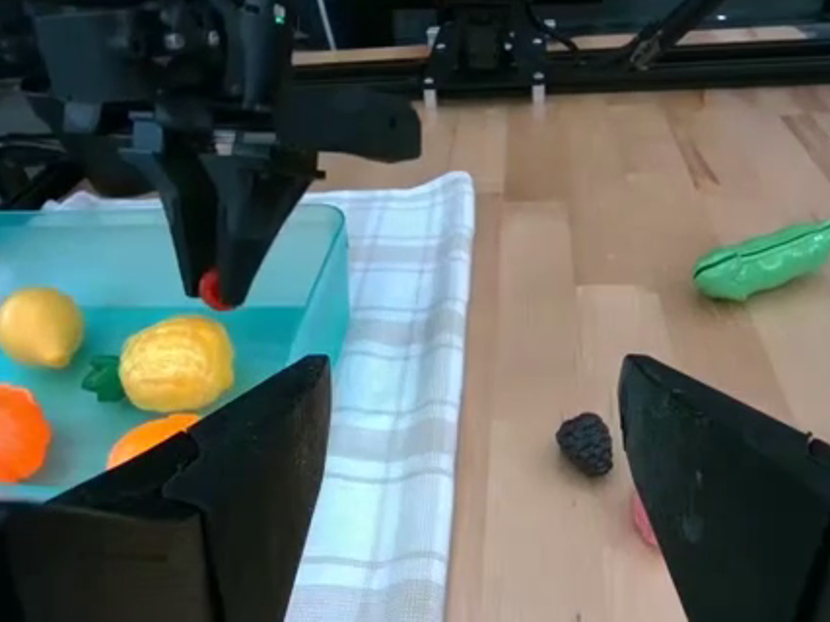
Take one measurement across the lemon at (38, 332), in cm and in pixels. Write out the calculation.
Physical span ≈ 4.3 cm
Opposite edges: (38, 288), (38, 366)
Span in pixels = 366 - 288 = 78 px
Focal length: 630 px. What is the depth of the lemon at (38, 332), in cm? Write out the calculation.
Depth = focal length · physical span / span in pixels = 630 · 4.3 / 78 = 34.7 cm
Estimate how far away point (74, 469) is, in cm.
29.9
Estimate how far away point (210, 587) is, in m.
0.06
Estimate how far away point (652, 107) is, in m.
0.58
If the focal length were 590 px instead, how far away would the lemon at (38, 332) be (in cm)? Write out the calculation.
Depth = focal length · physical span / span in pixels = 590 · 4.3 / 78 = 32.5 cm
